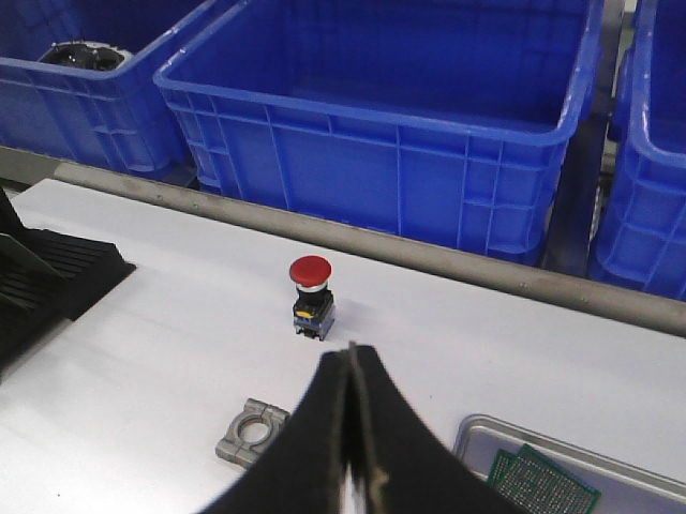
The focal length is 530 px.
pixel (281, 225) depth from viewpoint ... 63.4 centimetres.
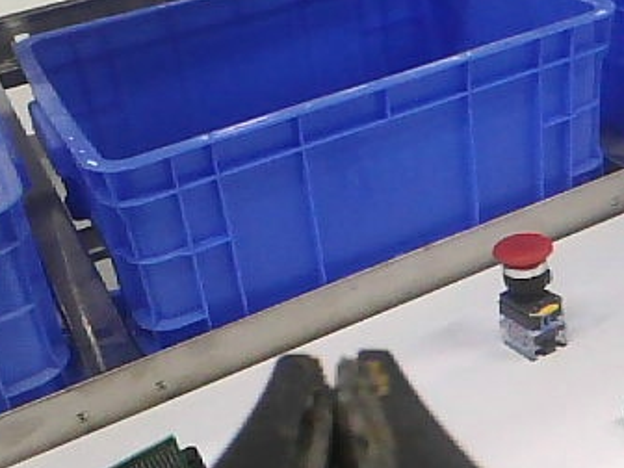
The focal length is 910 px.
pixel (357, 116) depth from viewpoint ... 64.0 centimetres.
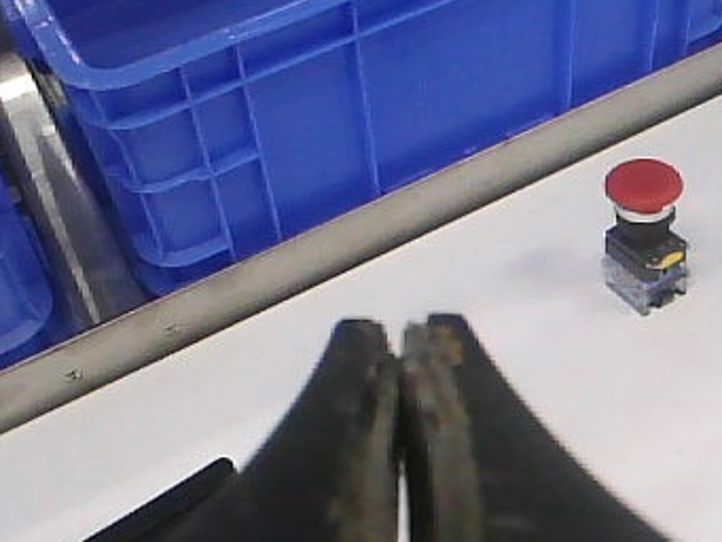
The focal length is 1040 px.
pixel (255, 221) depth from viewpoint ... 58.7 centimetres.
